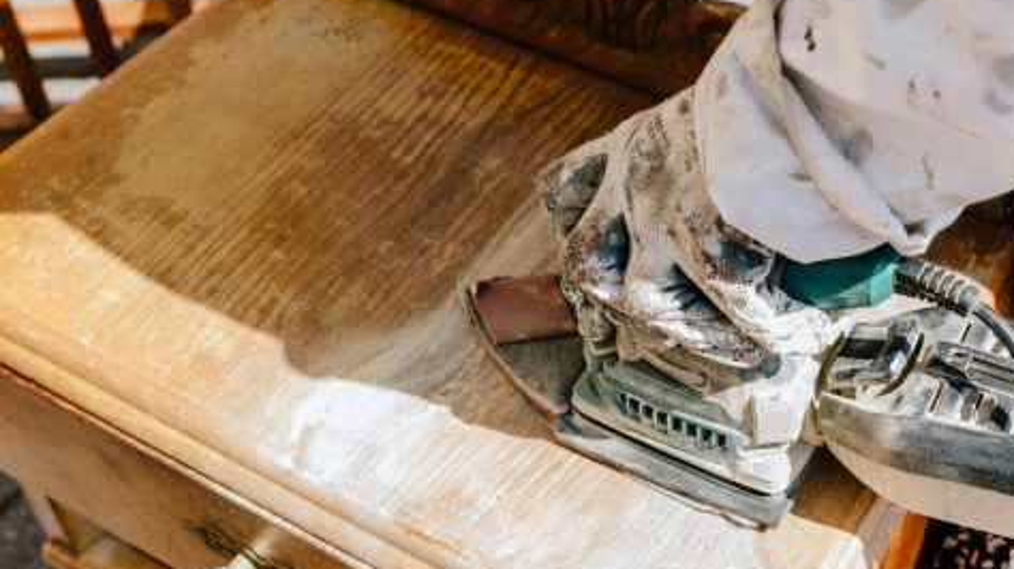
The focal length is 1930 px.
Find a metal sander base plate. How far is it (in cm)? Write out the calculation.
Position in the image: (550, 383)
Opposite edges: (461, 285), (769, 525)
Size in the image = √((769 − 461)² + (525 − 285)²) = 390 px
True size ≈ 16.8 cm
Depth = focal length × true size / size in the image = 1930 × 16.8 / 390 = 83.1 cm
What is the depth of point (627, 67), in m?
0.98
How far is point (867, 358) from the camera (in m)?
0.78
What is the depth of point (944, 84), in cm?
61.6
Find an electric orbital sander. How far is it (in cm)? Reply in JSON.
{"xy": [846, 403], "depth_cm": 76.5}
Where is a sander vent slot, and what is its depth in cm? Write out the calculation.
Position in the image: (670, 422)
Opposite edges: (617, 398), (726, 448)
Size in the image = √((726 − 617)² + (448 − 398)²) = 120 px
True size ≈ 4.9 cm
Depth = focal length × true size / size in the image = 1930 × 4.9 / 120 = 78.8 cm
